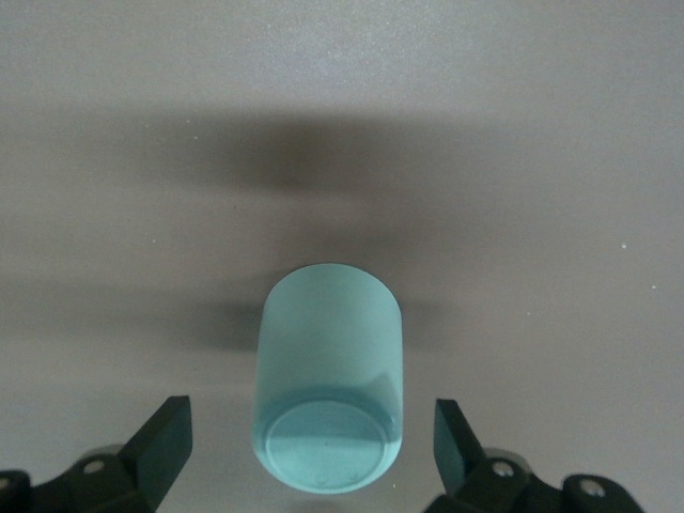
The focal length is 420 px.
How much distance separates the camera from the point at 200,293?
0.712 ft

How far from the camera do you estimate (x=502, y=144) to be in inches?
7.46

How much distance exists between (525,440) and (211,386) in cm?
19.6

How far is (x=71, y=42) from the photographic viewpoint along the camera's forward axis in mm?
171

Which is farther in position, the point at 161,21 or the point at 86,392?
the point at 86,392

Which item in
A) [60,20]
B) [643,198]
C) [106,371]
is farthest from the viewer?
[106,371]

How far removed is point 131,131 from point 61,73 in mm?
35

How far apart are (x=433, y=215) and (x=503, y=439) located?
0.157 meters

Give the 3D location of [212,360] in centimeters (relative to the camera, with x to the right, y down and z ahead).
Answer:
(-7.5, 5.8, 23.3)

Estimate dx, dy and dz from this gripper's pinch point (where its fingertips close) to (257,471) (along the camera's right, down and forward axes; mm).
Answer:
(-46, 79, 103)

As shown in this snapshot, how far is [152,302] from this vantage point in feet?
0.717

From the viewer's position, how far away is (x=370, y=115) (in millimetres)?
184

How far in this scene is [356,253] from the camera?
0.689 ft

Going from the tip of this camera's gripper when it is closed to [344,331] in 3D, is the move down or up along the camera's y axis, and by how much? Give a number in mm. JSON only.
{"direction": "up", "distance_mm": 30}

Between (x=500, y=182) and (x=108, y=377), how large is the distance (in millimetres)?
239

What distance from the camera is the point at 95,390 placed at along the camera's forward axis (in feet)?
0.787

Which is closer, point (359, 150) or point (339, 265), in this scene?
point (359, 150)

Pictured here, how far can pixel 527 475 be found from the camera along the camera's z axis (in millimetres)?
103

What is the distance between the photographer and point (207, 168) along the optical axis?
0.192 meters

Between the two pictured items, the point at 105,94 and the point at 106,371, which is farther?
the point at 106,371

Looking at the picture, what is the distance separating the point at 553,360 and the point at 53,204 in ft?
0.904

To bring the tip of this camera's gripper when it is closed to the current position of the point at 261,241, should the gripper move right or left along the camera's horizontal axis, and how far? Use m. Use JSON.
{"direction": "left", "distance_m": 0.031}

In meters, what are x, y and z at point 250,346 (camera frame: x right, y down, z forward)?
(-0.052, 0.049, 0.230)

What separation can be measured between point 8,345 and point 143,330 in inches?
3.06

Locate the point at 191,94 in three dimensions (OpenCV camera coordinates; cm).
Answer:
(-6.7, -7.2, 18.0)

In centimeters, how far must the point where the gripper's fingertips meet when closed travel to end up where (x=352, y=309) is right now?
4.4

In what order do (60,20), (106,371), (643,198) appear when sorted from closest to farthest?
(60,20), (643,198), (106,371)
